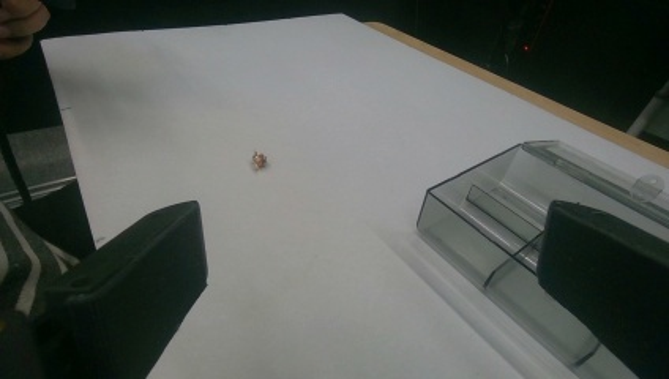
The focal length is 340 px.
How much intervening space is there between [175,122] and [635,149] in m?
0.520

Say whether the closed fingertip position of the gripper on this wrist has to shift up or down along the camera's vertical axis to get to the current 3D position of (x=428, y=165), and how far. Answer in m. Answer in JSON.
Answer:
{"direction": "up", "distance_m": 0.030}

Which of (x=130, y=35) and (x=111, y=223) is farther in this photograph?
(x=130, y=35)

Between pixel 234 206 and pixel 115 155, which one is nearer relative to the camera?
pixel 234 206

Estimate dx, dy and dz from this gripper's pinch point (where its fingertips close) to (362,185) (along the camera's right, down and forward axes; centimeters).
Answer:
(1.5, -1.0, 18.3)

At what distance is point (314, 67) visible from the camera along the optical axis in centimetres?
48.2

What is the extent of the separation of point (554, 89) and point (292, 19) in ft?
5.729

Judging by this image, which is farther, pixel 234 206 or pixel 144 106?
pixel 144 106

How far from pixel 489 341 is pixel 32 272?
289 mm

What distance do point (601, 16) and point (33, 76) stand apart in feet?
8.131

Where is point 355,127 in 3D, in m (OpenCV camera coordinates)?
(0.023, -0.066, 0.368)

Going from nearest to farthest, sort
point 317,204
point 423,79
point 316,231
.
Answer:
point 316,231
point 317,204
point 423,79

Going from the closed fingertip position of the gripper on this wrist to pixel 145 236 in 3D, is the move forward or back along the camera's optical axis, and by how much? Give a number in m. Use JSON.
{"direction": "back", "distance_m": 0.043}

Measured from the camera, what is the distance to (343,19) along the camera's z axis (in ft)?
2.247

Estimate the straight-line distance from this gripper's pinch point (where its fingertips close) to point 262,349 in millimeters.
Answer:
115

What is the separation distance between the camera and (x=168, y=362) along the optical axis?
172mm

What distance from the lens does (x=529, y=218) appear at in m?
0.279

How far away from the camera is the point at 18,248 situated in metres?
0.224

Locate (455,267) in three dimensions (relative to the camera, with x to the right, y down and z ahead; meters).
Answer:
(0.083, 0.054, 0.234)

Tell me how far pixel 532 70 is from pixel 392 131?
1.991 meters

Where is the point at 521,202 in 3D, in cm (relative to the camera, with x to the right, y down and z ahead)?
(16.0, 1.2, 29.2)

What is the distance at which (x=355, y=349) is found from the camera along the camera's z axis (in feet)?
0.614

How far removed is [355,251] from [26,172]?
1.602 meters

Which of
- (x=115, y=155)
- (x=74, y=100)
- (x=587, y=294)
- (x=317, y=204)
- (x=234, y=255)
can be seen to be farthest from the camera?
(x=74, y=100)

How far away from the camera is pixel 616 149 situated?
0.377 meters

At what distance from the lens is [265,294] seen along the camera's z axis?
208mm

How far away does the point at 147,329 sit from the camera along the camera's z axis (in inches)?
2.56
